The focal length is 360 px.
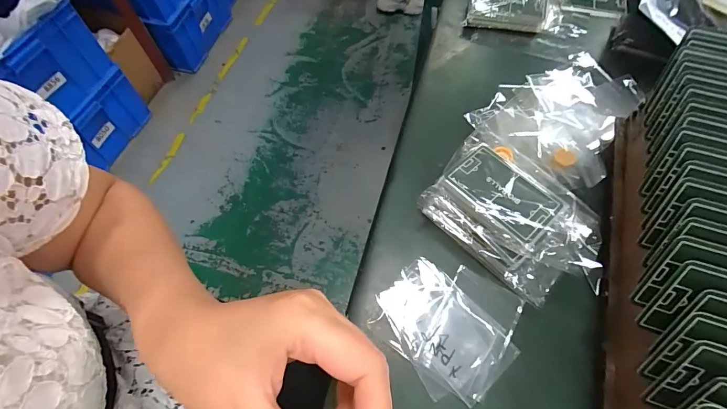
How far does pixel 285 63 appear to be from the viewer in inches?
62.46

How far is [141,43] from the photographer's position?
4.413ft

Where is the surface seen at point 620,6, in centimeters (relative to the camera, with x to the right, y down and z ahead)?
(33.7, -26.1, 46.8)

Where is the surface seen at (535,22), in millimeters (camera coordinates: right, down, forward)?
(212, -225, 439)

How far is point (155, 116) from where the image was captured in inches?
54.05

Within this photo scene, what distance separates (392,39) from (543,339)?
1.578 meters

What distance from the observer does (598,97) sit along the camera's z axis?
0.385 m

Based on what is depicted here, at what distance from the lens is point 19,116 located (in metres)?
0.199

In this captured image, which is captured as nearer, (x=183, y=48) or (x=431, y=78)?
(x=431, y=78)

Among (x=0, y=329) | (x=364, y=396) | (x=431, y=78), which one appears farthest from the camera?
(x=431, y=78)

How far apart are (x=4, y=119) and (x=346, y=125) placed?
4.053 ft

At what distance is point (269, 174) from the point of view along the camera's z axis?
125.8cm

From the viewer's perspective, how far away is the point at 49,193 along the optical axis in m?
0.207

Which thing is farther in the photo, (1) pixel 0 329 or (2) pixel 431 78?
(2) pixel 431 78

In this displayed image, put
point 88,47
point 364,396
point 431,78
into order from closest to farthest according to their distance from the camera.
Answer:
point 364,396 → point 431,78 → point 88,47

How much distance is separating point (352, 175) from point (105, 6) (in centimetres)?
102.3

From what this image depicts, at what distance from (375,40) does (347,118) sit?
18.97 inches

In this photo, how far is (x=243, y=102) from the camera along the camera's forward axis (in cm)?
144.2

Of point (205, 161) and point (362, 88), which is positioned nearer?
point (205, 161)

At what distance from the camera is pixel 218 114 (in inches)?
54.64

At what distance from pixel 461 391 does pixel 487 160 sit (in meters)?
0.185

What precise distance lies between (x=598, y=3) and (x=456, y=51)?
0.213 metres

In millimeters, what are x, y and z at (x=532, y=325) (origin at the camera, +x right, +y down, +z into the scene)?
(132, 95, 280)
